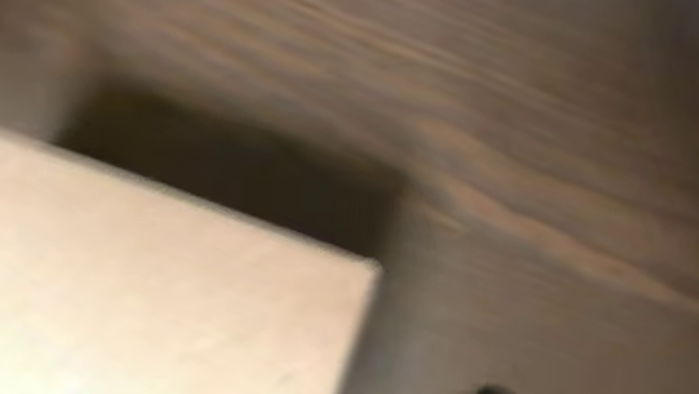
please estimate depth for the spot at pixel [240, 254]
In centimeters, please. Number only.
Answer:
24
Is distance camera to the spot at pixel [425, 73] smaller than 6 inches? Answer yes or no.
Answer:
no
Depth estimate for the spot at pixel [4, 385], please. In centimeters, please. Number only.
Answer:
22
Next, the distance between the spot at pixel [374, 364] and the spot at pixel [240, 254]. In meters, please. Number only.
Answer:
0.13
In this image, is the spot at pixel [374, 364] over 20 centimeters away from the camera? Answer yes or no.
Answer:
yes
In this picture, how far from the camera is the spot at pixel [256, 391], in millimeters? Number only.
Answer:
239
